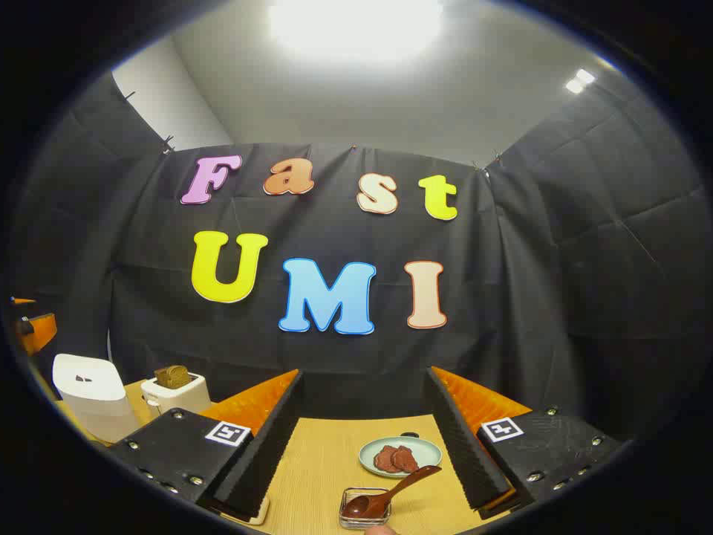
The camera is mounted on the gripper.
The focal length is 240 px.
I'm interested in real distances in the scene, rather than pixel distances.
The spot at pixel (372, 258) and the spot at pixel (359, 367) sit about 20 inches from each other.
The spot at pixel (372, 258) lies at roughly 40 inches from the camera.
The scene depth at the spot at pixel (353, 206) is 43 inches.
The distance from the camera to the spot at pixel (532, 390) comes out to 23 inches.
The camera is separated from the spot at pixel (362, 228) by 42 inches.
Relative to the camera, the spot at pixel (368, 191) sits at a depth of 45 inches.
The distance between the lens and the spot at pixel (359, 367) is 34 inches.
